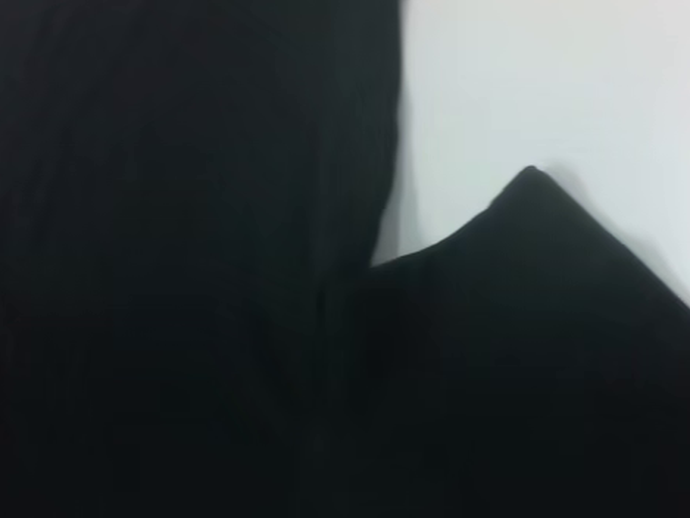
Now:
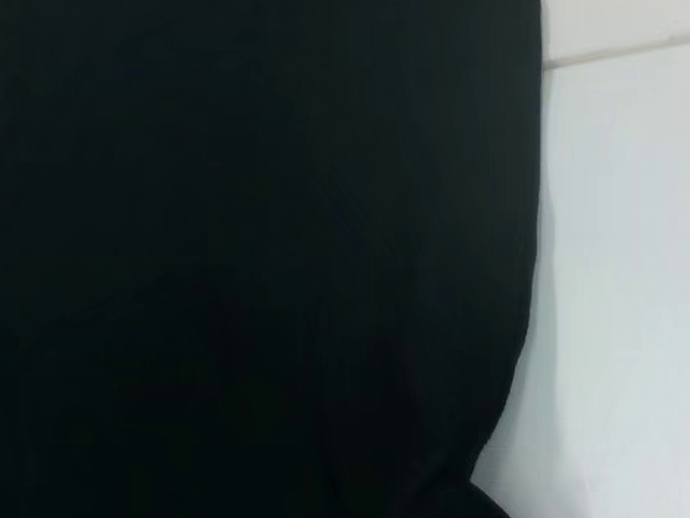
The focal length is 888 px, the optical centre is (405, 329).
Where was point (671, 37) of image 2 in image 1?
out of view
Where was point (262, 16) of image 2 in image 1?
[218, 13]
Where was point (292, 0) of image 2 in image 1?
out of view
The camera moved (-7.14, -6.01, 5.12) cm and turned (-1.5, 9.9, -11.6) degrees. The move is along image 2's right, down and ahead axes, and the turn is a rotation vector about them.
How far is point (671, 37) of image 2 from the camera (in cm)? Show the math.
Same point in image 1: out of view, so can't triangulate
Depth by eye ≈ 28.8 cm
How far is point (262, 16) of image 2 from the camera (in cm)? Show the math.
Same point in image 1: (218, 13)
Lens distortion: small
With the camera's turn undone = (218, 13) rotated by (1.5, -9.9, 11.6) degrees = (124, -78)
Disparity in x = 124 − 262 = -138 px
Pixels from centre = 124 − 405 = -281 px
Depth = (focal length × move right − pixels from centre × move ahead) / disparity = (888 × (-7.14) − (-281) × 5.12) / (-138) = (-6340.32 − (-1438.72)) / (-138) = -4901.6 / (-138) = 35.5 cm
